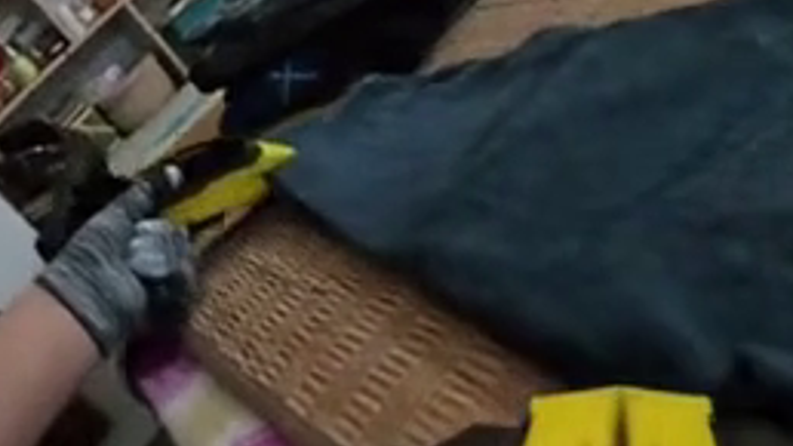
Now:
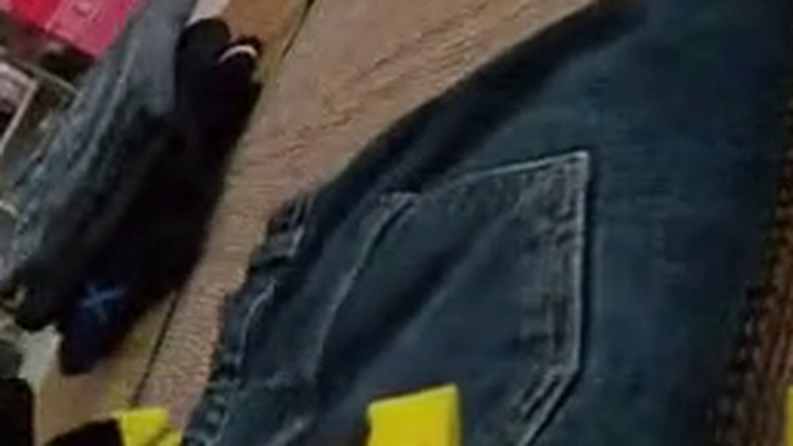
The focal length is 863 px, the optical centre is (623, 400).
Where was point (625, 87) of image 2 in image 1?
moved
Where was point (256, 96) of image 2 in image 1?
out of view
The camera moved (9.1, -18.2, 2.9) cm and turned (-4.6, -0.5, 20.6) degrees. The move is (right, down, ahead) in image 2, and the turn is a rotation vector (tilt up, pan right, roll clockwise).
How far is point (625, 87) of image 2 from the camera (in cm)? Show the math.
Same point in image 1: it moved, so can't triangulate
Depth ≈ 27.8 cm
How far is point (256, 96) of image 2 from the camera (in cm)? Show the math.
Same point in image 1: out of view, so can't triangulate
Depth ≈ 90.8 cm
